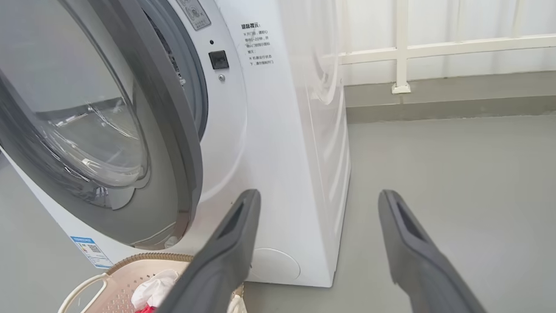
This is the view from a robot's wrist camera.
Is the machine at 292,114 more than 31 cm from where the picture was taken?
yes

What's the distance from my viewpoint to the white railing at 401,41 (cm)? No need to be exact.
117 cm

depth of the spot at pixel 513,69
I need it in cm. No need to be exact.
119 cm

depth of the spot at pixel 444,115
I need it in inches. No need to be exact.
44 in

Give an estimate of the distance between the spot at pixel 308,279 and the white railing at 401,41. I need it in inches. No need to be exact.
40 in

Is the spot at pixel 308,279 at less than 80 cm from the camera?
yes

